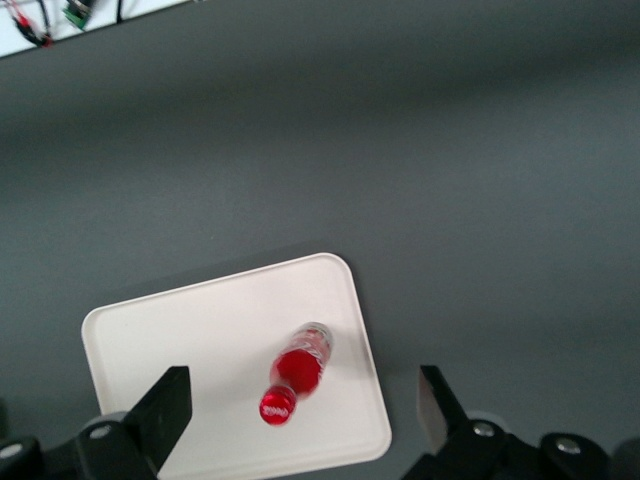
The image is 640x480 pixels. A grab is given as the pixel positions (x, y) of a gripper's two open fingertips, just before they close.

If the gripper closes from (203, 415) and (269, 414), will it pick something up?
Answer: No

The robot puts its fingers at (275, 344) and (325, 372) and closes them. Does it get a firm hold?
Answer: No

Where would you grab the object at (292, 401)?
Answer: [[257, 382], [307, 408]]

